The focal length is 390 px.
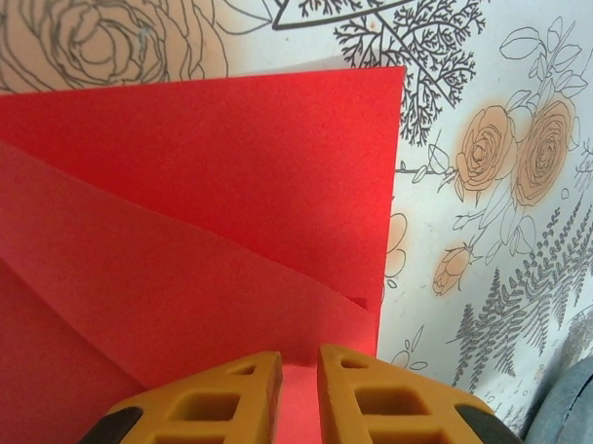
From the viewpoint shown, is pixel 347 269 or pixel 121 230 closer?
pixel 121 230

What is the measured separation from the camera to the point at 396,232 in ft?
0.340

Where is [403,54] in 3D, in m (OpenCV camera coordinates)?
(0.023, -0.037, 0.084)

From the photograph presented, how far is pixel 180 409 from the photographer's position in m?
0.068

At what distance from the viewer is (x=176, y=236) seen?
65 mm

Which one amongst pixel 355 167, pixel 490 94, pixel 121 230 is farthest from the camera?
pixel 490 94

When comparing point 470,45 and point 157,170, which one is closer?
point 157,170

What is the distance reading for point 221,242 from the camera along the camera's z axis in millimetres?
70

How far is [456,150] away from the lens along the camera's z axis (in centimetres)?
10.8

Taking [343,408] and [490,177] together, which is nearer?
[343,408]

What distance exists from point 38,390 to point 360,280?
0.070 m

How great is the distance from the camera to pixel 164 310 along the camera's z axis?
6.8cm

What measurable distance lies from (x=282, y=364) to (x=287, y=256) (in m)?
0.027

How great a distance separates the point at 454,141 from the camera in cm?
10.5

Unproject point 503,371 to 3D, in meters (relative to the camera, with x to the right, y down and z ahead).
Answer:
(0.105, 0.076, 0.195)

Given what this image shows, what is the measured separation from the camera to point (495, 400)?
0.203 metres

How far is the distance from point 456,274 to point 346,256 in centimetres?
5.9

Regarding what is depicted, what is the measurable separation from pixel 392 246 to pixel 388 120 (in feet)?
0.117

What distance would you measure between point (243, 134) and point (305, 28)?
0.074 ft

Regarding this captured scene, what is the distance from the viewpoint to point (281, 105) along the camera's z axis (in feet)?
0.226

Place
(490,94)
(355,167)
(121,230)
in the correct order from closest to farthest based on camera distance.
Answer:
1. (121,230)
2. (355,167)
3. (490,94)

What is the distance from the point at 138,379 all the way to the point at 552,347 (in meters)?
0.248

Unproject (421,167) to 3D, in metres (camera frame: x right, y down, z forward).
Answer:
(0.033, -0.014, 0.101)
